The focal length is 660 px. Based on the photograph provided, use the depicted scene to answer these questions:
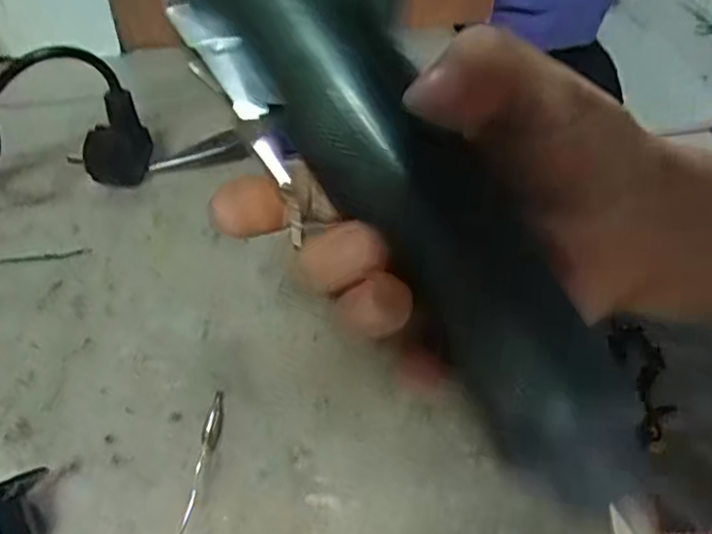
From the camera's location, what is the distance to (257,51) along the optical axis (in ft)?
0.570

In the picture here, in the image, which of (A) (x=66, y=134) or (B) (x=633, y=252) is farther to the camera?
(A) (x=66, y=134)

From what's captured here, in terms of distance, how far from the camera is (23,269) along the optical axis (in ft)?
1.136

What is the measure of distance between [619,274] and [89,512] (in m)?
0.214

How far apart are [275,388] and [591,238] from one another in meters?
0.149

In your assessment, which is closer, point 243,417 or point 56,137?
point 243,417

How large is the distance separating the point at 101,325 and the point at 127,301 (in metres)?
0.017

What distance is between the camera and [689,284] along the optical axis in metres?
0.221

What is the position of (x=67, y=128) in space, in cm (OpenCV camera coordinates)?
(-18.7, -9.0, 42.8)

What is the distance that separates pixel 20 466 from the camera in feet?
0.883

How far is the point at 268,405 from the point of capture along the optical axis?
284 mm

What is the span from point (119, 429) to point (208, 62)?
6.79 inches

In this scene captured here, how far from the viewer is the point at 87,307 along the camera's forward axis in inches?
12.90

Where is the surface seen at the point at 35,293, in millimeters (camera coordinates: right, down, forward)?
(-162, 13, 334)

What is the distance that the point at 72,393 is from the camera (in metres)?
0.293

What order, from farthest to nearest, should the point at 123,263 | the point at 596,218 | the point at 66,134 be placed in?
1. the point at 66,134
2. the point at 123,263
3. the point at 596,218

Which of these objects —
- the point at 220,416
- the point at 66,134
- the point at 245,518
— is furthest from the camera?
the point at 66,134

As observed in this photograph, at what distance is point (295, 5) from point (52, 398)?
20.9cm

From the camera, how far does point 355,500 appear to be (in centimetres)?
25.3

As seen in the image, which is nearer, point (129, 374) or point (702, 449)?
point (129, 374)

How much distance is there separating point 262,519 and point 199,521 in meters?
0.024

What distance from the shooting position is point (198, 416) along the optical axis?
28.4 cm

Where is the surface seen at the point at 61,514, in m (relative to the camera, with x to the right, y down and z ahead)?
(-0.113, 0.095, 0.254)
